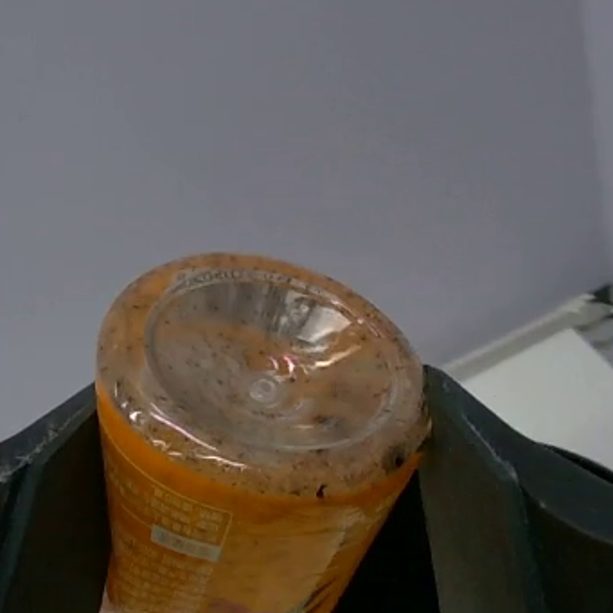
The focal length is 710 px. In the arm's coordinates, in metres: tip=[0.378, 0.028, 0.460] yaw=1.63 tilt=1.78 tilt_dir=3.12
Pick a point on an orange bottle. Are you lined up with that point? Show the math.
Orange bottle: at (250, 475)
Going straight down, the gripper lands at: (273, 392)
Gap right in the picture ≈ 0.007 m (measured in the arm's xy plane; from this camera angle, the point appears left of the landing spot)
Gap up in the picture ≈ -0.043 m
Picture right, in the arm's axes = (cos(yaw), sin(yaw)) = (cos(1.63), sin(1.63)) = (-0.059, 0.998)
Picture up, in the arm's axes = (-sin(yaw), cos(yaw)) = (-0.998, -0.059)
Move = gap right · picture right + gap up · picture up = 0.007 · (-0.059, 0.998) + (-0.043) · (-0.998, -0.059) = (0.043, 0.010) m
New position = tip + move = (0.378, 0.028) + (0.043, 0.010) = (0.421, 0.038) m
Length of the move = √(0.043² + 0.010²) = 0.044 m
Lined up (within 0.02 m)? 0.044 ≥ 0.02, so no
